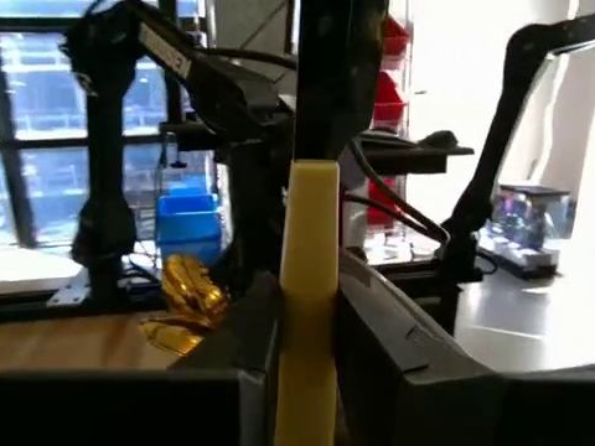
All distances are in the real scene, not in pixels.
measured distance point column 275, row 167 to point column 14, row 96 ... 311.6 cm
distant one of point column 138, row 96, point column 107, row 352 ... Point column 138, row 96
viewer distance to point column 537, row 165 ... 260.0 cm
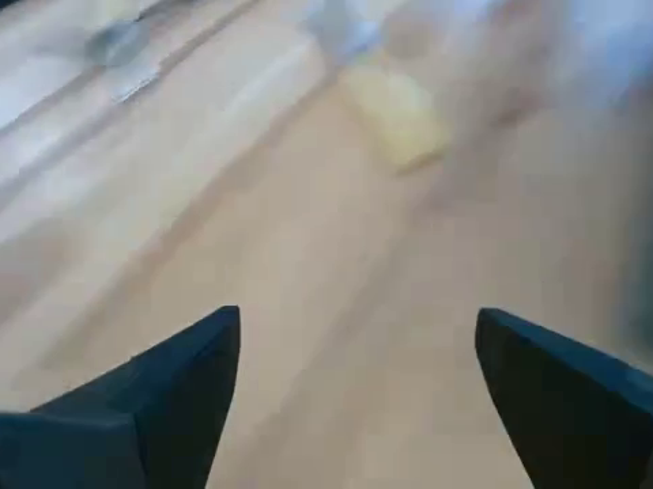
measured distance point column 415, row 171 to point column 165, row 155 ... 15.7 cm
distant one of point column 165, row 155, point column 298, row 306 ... Point column 165, row 155
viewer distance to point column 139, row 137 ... 28.6 cm
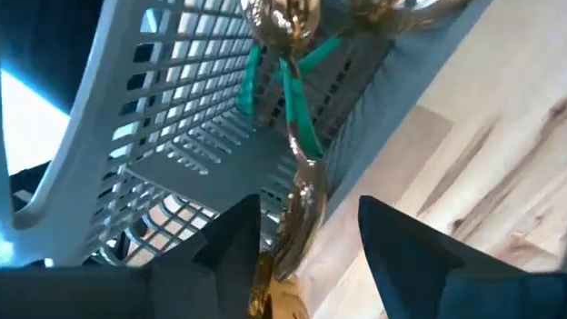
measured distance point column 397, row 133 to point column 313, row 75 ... 7.9 cm
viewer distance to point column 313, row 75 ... 22.8 cm
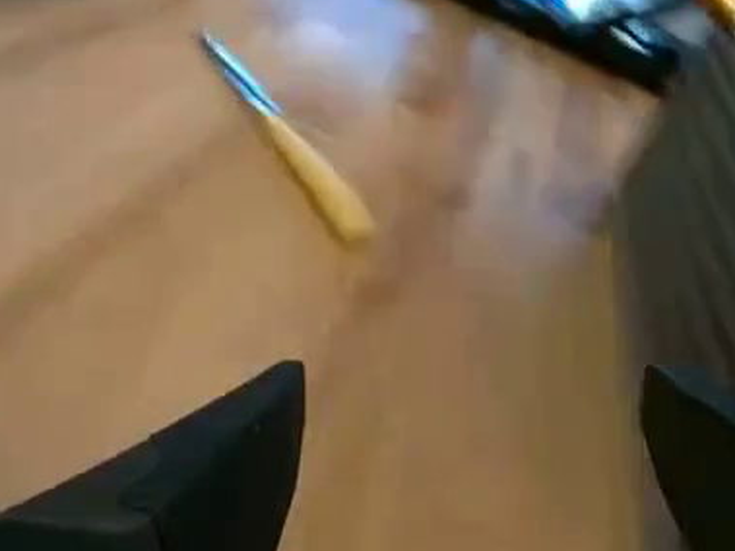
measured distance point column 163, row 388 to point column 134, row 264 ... 6.7 cm
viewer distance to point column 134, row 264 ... 27.4 cm
